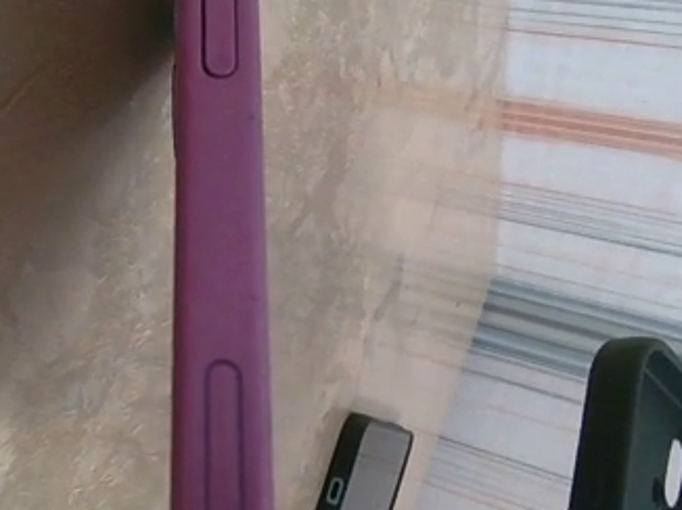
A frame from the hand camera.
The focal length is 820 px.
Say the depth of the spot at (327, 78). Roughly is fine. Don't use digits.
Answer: twenty-four centimetres
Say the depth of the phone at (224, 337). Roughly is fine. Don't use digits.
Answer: seven centimetres
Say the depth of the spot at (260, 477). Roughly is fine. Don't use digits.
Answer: seven centimetres
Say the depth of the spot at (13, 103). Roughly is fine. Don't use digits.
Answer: twelve centimetres
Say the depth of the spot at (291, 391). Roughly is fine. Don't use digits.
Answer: twenty-nine centimetres
